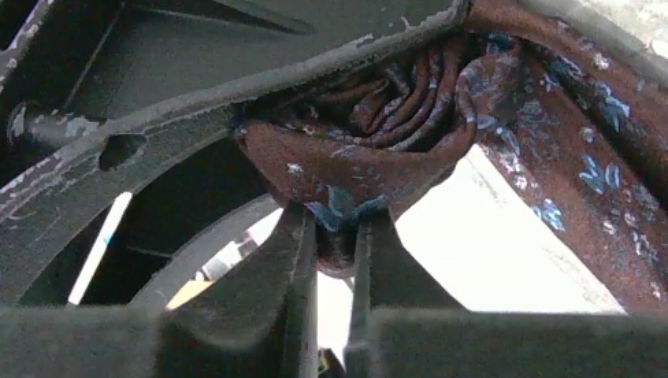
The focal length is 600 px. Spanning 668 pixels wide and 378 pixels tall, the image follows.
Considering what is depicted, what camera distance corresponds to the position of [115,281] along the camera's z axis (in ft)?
0.54

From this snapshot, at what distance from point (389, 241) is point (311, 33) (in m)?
0.05

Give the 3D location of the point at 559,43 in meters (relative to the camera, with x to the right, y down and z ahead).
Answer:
(0.046, -0.030, 0.117)

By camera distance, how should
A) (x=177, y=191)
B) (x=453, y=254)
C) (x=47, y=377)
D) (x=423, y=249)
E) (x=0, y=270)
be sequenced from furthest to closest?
(x=423, y=249), (x=453, y=254), (x=177, y=191), (x=0, y=270), (x=47, y=377)

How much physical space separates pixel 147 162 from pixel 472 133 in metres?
0.07

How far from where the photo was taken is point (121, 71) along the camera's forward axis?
0.13 meters

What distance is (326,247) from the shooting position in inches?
4.83

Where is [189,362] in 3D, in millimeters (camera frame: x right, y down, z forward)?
(-10, 12, 42)

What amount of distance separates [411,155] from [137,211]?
0.09 metres

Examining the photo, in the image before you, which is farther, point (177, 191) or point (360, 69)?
point (177, 191)

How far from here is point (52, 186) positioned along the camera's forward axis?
108mm

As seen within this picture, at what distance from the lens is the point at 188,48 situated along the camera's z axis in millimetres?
128

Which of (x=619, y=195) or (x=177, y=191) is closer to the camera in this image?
(x=619, y=195)

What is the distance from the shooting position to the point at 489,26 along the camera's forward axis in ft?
0.42

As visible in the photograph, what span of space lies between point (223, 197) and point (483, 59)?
8.0cm

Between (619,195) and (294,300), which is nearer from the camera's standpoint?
(294,300)

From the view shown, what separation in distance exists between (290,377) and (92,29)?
9.4 centimetres

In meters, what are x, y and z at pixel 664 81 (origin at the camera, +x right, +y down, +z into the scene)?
(0.063, -0.020, 0.107)

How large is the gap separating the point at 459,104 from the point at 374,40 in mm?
23

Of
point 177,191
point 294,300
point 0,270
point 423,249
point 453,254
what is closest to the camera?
point 294,300

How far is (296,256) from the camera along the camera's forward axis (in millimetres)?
101

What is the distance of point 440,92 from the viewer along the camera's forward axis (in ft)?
0.42

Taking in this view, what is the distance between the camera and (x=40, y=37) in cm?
11.6
